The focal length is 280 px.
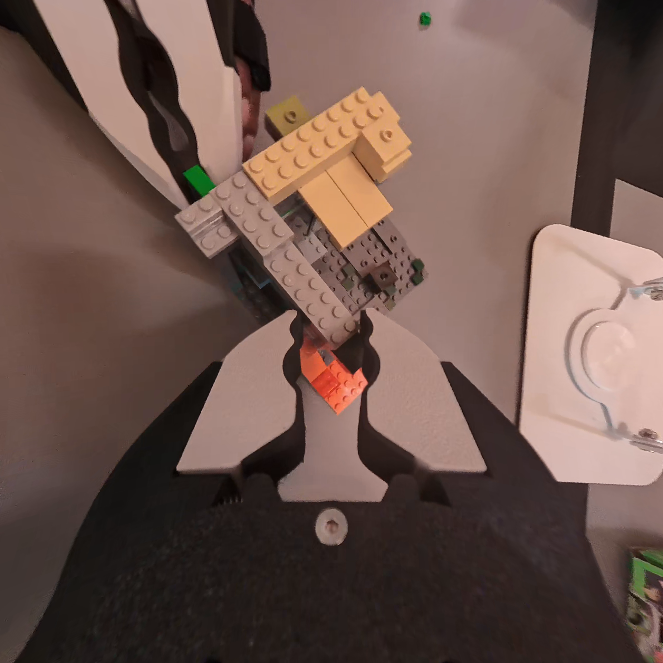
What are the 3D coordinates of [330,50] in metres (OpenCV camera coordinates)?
(-0.001, -0.225, 0.223)

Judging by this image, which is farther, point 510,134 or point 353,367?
point 510,134

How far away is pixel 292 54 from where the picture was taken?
21.6cm

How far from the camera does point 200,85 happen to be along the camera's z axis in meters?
0.118

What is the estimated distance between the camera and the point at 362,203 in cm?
12.6

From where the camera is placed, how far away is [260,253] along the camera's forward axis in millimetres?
114

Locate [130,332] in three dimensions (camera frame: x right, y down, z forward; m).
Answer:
(-0.131, 0.001, 0.180)

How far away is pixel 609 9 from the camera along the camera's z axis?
0.292 m

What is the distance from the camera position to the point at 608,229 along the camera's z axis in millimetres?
272

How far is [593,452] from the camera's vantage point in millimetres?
247

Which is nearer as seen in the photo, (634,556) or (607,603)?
(607,603)

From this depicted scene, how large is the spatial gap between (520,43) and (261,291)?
34.7 centimetres

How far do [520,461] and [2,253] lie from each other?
275mm

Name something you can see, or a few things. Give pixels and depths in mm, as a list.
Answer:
- long grey brick (308, 290): 122 mm
- orange plate (333, 380): 178 mm
- model (323, 201): 122 mm
- green brick (197, 181): 123 mm

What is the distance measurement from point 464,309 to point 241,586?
23.6 cm

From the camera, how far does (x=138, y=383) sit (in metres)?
0.180

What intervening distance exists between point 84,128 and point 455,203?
275 millimetres

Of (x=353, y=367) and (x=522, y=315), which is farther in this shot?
(x=522, y=315)
